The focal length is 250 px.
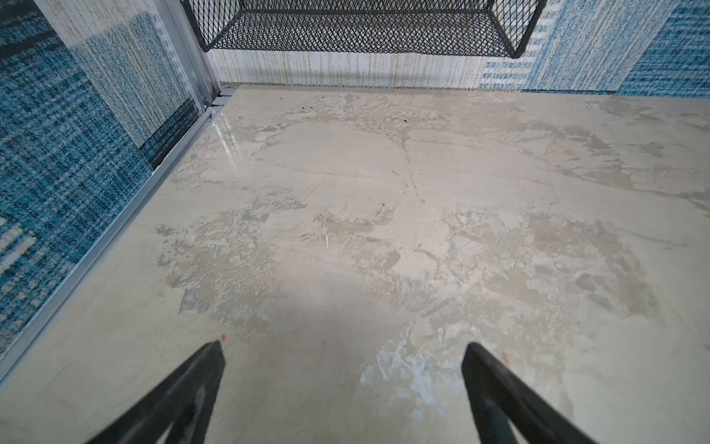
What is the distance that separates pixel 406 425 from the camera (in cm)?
13.6

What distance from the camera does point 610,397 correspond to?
0.141m

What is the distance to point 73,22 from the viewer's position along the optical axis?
245 mm

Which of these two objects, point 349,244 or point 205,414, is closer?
point 205,414

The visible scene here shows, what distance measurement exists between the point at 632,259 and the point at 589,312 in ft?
0.220

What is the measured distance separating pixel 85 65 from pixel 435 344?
40.8 cm

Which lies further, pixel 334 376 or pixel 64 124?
pixel 64 124

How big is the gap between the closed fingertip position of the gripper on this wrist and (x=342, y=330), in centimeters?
7.7

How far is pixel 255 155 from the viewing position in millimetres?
286

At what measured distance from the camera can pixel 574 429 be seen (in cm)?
5.7

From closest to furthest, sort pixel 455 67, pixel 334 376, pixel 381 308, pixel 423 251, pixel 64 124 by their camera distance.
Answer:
pixel 334 376 → pixel 381 308 → pixel 423 251 → pixel 64 124 → pixel 455 67

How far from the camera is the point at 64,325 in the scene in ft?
0.577

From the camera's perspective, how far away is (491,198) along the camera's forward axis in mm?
235

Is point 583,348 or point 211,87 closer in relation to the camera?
point 583,348

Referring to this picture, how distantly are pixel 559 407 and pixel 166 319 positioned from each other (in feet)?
0.823

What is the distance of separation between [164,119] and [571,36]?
1.883ft

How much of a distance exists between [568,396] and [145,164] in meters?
0.471

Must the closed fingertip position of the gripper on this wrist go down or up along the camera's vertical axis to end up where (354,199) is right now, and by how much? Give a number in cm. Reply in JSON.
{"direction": "up", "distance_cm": 6.4}

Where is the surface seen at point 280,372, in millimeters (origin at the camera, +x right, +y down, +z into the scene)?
(-38, 91, 154)

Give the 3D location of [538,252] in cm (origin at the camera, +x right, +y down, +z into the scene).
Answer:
(15.7, 2.8, 19.8)

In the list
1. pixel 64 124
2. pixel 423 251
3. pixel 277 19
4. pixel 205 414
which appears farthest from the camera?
pixel 277 19

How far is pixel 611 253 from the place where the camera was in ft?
0.641

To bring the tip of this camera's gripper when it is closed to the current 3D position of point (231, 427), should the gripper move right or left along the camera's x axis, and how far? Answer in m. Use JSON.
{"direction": "left", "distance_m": 0.060}

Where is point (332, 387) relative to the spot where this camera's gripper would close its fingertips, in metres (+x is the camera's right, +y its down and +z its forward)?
(-0.004, 0.045, 0.054)

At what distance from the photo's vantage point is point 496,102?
13.41 inches

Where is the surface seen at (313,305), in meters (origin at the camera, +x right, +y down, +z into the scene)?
(-0.021, 0.061, 0.179)

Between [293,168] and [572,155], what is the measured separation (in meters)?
0.303
